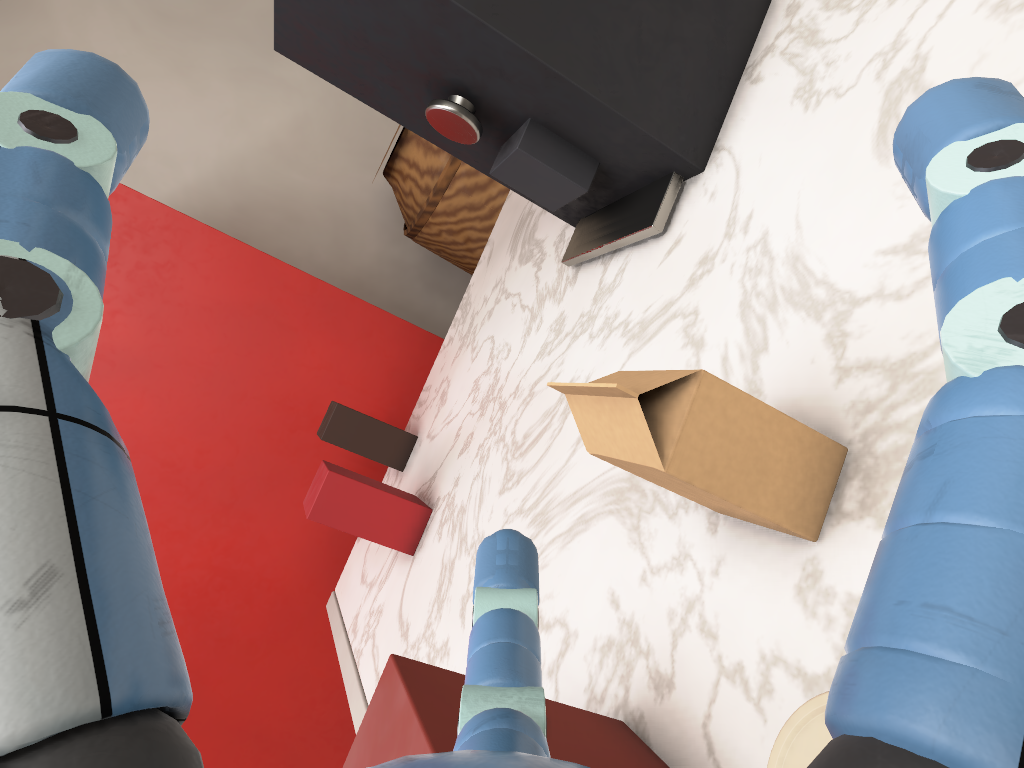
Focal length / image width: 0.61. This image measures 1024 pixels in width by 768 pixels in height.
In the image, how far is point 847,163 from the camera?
1.610ft

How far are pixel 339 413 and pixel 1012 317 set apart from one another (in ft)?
4.18

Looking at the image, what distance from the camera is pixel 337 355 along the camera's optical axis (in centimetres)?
157.7

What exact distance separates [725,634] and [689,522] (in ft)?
0.30

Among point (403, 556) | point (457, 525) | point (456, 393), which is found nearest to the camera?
point (457, 525)

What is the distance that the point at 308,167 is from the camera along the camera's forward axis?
2262mm

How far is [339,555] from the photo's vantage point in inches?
62.35

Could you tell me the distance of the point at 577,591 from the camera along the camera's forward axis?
571 mm

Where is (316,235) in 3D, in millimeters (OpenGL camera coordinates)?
(-696, 528, -2274)

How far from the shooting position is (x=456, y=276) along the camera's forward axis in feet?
8.06

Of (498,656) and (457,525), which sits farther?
(457,525)

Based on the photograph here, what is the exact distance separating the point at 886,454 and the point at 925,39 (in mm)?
329

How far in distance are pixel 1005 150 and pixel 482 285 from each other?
1330mm

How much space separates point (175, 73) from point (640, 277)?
6.825ft

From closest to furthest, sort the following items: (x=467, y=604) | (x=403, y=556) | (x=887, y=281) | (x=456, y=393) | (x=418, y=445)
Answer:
(x=887, y=281) < (x=467, y=604) < (x=403, y=556) < (x=456, y=393) < (x=418, y=445)

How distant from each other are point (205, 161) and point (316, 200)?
37.0 cm

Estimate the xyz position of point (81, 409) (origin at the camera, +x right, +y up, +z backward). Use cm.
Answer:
(-4.2, -0.2, -6.2)

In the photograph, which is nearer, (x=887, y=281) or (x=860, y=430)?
(x=860, y=430)

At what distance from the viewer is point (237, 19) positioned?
7.140 ft

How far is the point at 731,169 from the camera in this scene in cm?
64.5

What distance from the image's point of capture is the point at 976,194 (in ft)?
0.27

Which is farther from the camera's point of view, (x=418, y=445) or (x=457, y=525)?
(x=418, y=445)

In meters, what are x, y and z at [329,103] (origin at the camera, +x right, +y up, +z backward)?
(-0.653, 1.003, -2.285)
